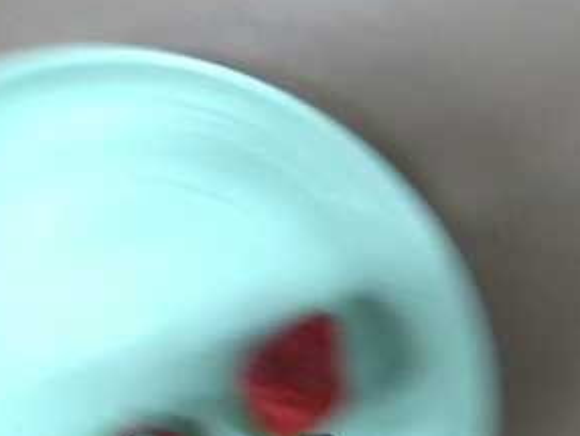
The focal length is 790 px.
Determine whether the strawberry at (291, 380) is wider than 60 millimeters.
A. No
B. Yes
A

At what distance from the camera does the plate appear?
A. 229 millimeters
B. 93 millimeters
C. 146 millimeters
A

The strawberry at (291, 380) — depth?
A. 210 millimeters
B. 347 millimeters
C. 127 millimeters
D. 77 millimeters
A

